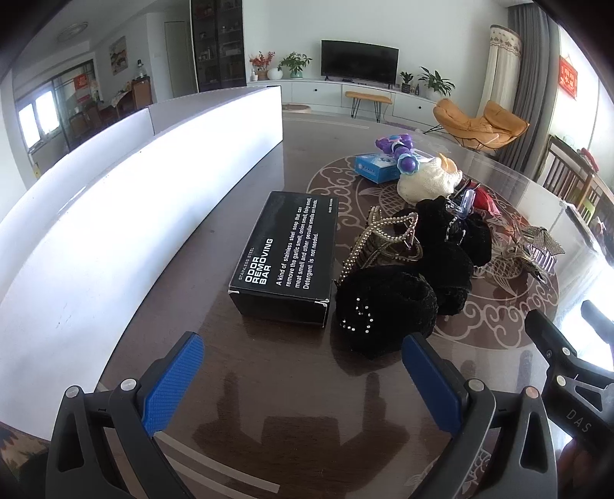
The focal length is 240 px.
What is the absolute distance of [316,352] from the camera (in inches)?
5.64

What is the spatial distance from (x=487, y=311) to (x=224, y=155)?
0.30 metres

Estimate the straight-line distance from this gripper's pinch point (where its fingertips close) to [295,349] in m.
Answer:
0.02

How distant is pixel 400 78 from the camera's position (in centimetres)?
190.7

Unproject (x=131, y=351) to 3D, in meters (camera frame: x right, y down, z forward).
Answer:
(-0.128, 0.064, 0.136)

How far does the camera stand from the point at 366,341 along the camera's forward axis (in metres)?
0.13

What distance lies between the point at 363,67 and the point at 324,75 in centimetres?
48.9

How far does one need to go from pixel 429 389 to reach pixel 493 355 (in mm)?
114

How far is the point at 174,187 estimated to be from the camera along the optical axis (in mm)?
170

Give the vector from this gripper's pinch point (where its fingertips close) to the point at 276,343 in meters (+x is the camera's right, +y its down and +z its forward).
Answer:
(-0.015, 0.015, 0.017)

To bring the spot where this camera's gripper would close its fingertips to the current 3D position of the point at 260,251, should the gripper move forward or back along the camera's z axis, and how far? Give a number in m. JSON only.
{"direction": "forward", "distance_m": 0.019}

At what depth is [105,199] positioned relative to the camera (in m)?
0.11

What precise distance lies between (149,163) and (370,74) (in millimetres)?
2976

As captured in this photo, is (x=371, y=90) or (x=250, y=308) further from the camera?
(x=371, y=90)

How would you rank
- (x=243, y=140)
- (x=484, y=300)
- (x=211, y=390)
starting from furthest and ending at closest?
(x=243, y=140)
(x=484, y=300)
(x=211, y=390)

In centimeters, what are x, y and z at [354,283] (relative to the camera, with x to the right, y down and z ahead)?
(3.3, 1.1, 14.1)

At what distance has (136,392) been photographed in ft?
0.19

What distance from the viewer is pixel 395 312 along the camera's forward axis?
0.12m

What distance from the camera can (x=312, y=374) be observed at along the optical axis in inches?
5.27

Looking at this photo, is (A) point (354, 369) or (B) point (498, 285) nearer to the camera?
(A) point (354, 369)

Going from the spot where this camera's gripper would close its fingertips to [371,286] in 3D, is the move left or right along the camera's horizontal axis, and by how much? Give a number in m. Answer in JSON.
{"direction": "right", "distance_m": 0.042}

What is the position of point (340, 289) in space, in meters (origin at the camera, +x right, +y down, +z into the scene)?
(0.025, 0.015, 0.147)

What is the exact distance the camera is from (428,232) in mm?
176

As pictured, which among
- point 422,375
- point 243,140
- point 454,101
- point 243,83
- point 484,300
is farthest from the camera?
point 243,83

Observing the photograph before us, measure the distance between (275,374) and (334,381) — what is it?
0.04 metres

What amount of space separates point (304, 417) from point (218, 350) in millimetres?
70
